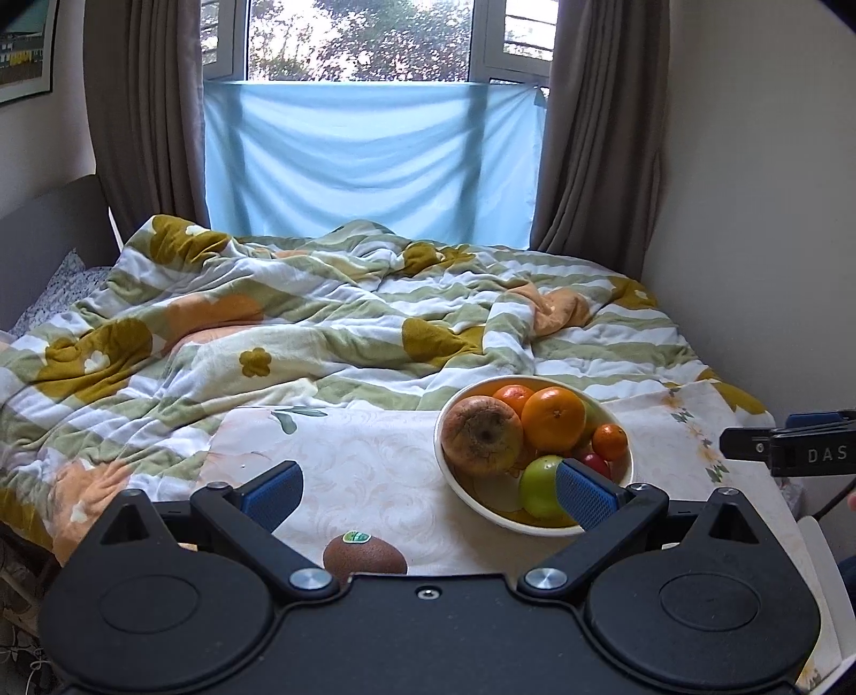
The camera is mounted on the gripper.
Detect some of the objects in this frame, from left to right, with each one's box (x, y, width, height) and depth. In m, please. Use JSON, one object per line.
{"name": "floral striped duvet", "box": [0, 216, 771, 331], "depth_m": 0.687}
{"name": "light blue cloth", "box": [204, 81, 342, 167], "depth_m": 1.347}
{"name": "brown kiwi fruit", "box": [323, 531, 85, 55], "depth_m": 0.256}
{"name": "white bowl", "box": [434, 375, 199, 162], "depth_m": 0.337}
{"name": "brown pomegranate", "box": [440, 396, 84, 80], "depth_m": 0.321}
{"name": "orange fruit", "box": [493, 384, 42, 33], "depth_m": 0.380}
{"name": "green apple", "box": [518, 455, 46, 65], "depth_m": 0.303}
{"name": "orange fruit", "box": [521, 387, 65, 67], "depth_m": 0.320}
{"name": "brown curtain", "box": [531, 0, 138, 277], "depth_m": 1.238}
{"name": "orange fruit", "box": [591, 424, 37, 37], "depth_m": 0.346}

